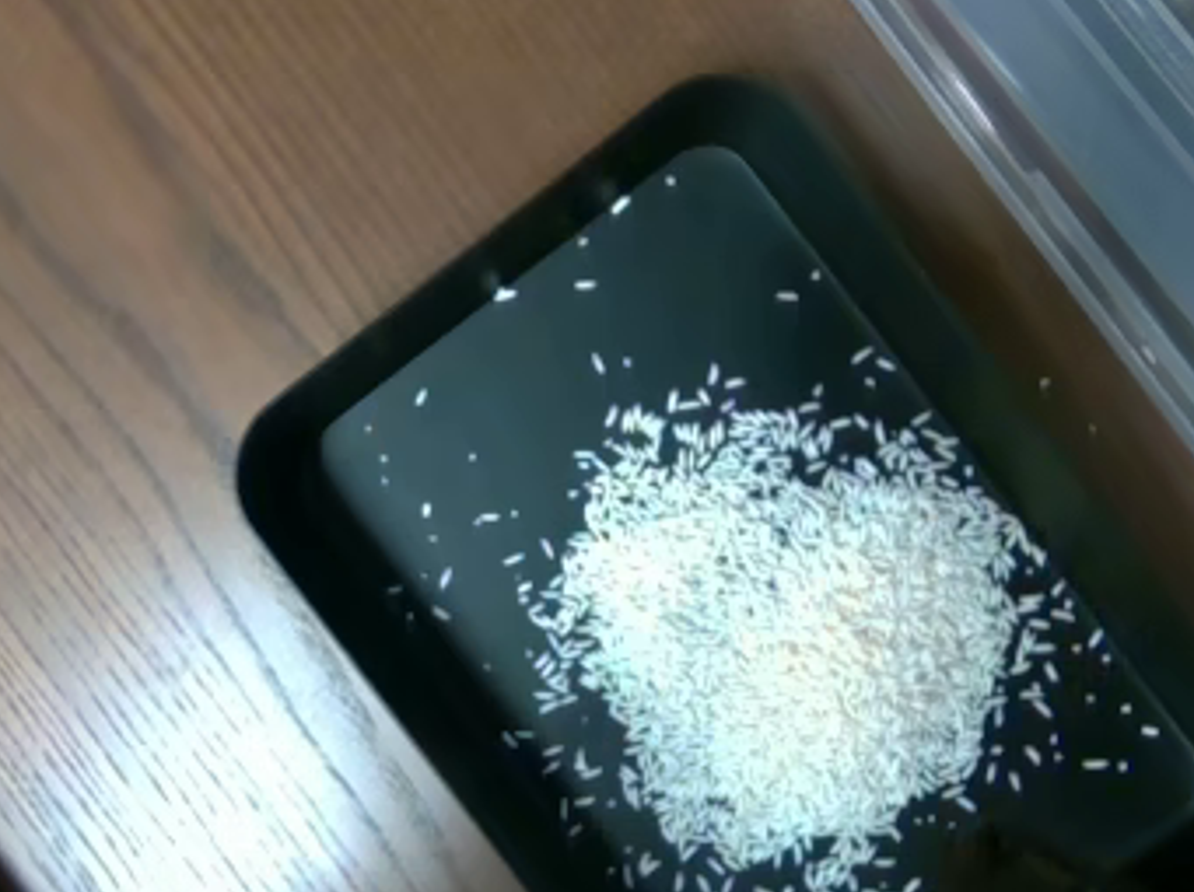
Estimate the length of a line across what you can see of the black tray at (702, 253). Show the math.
Physical size ≈ 20.4 cm
Edge pixels: (506, 855), (1048, 446)
Size in the image = √((1048 − 506)² + (855 − 446)²) = 679 px
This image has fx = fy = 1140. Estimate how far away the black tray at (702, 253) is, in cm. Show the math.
Depth = focal length × physical size / size in the image = 1140 × 20.4 / 679 = 34.3 cm
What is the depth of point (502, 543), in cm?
35.5
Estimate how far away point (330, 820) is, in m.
0.370
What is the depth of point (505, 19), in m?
0.348
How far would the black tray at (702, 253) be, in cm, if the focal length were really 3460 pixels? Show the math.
Depth = focal length × physical size / size in the image = 3460 × 20.4 / 679 = 104.0 cm
